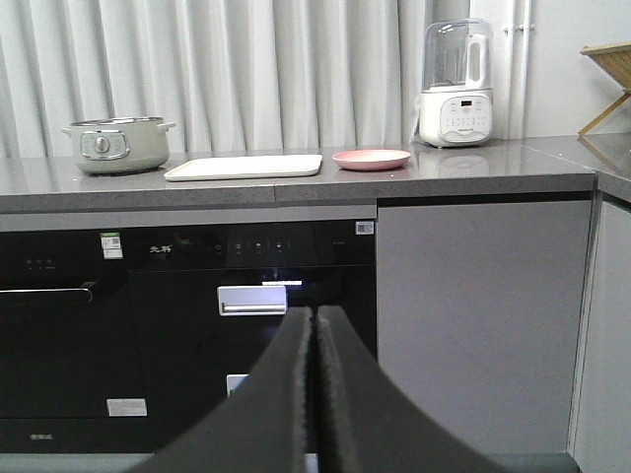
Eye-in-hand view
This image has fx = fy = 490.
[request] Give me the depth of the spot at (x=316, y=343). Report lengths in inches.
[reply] ~4.0in
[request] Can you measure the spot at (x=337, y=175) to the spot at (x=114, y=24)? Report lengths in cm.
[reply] ~101.9cm
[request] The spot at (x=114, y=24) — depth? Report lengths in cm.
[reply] ~162.4cm
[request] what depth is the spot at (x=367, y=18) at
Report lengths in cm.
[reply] ~158.0cm
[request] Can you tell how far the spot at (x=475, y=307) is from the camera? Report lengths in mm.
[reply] ~1137mm
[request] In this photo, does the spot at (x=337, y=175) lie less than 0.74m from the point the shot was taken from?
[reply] No
